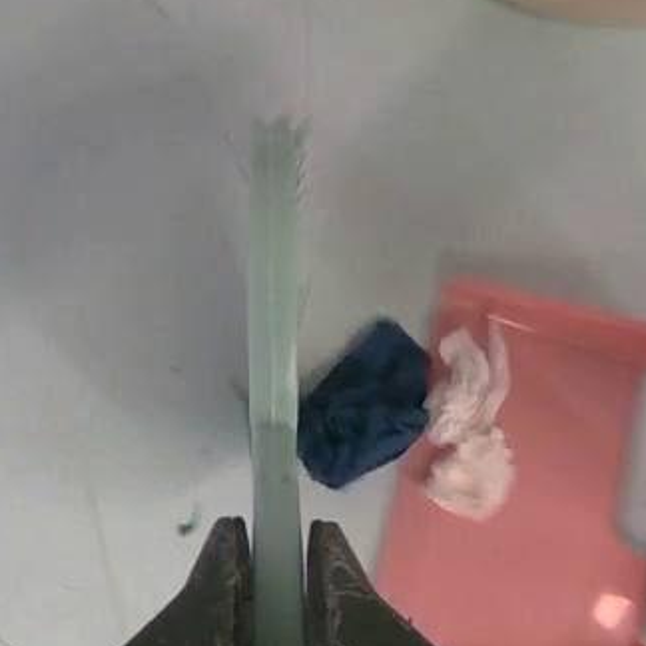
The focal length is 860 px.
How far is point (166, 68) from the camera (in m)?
0.29
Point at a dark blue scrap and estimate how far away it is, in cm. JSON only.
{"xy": [363, 407], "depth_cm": 29.0}
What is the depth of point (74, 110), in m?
0.28
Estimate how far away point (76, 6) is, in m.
0.28
